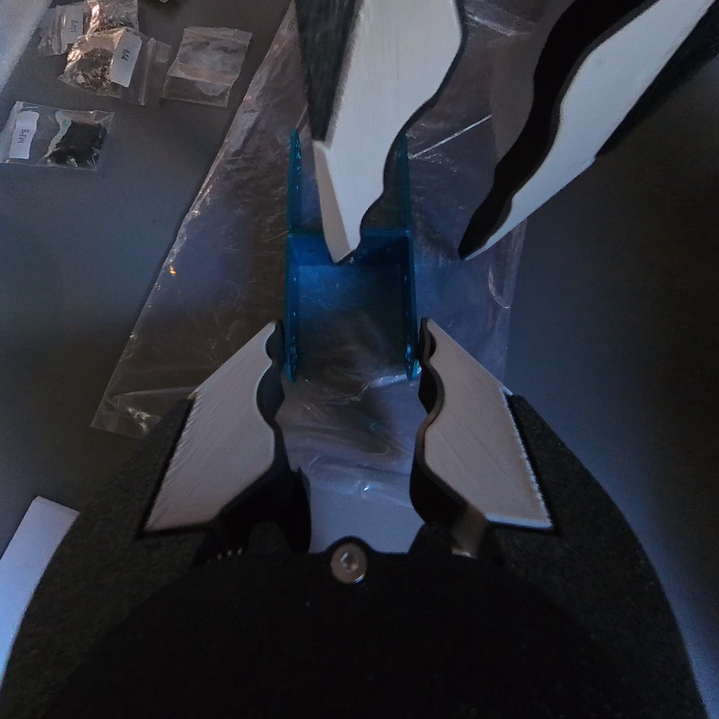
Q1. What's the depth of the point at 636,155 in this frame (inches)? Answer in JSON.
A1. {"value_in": 7.4}

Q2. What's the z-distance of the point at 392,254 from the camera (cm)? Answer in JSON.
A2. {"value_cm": 15.9}

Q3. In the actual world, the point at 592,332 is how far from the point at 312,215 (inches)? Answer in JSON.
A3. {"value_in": 6.1}

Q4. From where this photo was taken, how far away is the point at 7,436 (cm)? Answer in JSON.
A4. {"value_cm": 14.2}

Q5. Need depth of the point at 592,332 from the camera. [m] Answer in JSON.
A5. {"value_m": 0.164}

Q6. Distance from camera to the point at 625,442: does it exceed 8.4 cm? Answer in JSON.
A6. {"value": true}

